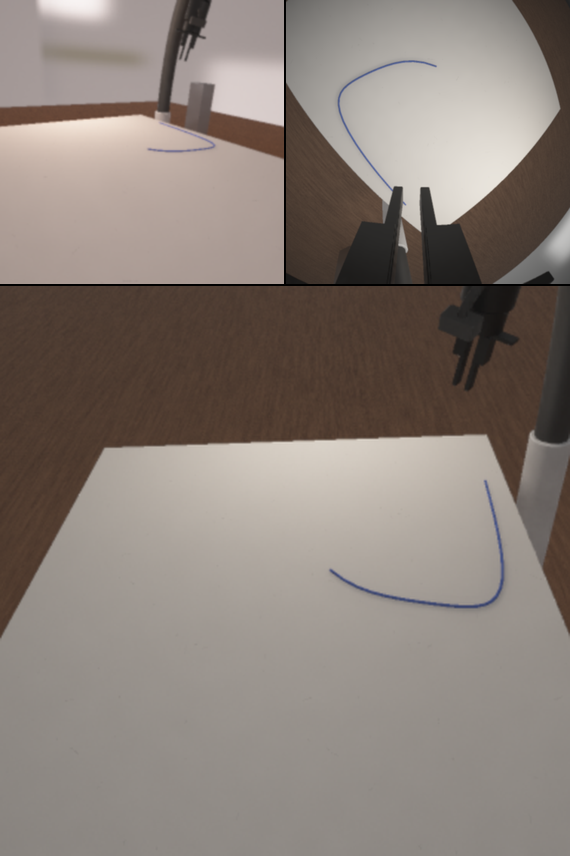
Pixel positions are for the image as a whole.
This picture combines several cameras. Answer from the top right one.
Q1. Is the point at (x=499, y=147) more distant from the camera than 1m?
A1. no

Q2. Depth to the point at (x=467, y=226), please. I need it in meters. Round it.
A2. 1.48m

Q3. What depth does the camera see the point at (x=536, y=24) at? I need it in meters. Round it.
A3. 1.19m

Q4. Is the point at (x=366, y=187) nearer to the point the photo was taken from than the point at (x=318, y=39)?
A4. no

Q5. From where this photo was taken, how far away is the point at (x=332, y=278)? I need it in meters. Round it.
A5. 1.21m

